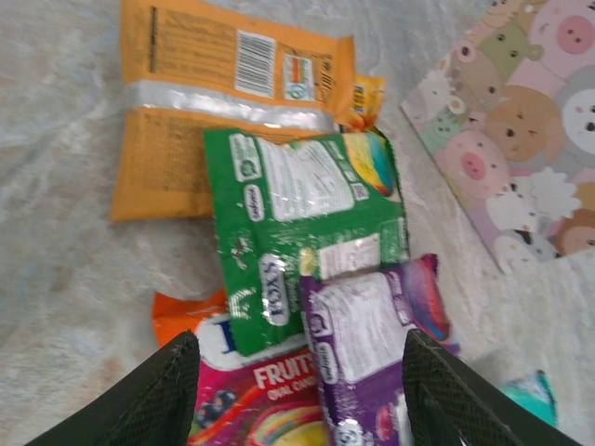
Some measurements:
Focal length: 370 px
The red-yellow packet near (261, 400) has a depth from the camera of 20.2 centimeters.
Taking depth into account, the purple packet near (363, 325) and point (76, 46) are 29.4 centimeters apart.
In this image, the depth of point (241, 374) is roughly 20.4 centimeters.
